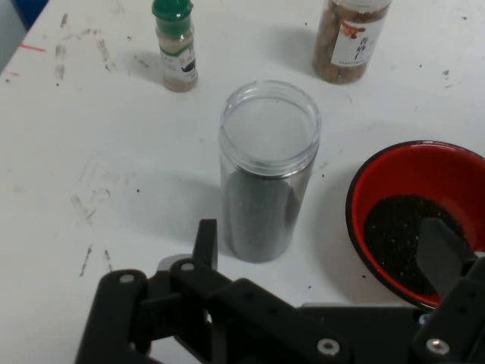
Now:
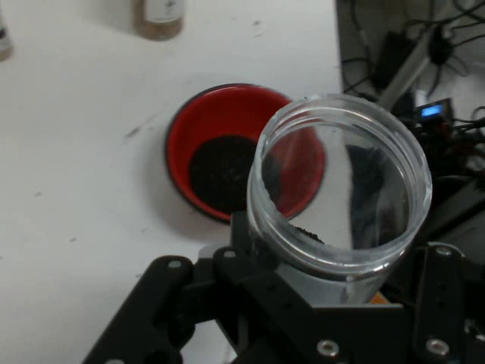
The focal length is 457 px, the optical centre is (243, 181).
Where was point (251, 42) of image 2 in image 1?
[440, 93]
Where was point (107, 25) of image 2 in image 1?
[288, 65]
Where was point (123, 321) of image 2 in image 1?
on the gripper
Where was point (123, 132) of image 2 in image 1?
hidden
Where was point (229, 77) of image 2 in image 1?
[412, 129]
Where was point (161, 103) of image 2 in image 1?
[336, 150]
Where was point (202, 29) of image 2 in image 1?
[385, 75]
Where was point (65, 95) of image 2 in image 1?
[241, 133]
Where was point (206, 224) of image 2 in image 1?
[379, 293]
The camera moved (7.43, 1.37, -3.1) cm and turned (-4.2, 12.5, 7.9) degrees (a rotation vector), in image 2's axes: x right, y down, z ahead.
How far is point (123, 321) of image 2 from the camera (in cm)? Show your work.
Same point in image 1: it moves with the camera, so can't triangulate
Depth by eye: about 11.2 cm
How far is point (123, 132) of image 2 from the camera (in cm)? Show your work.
Same point in image 1: hidden, so can't triangulate
Depth by eye: about 48.4 cm
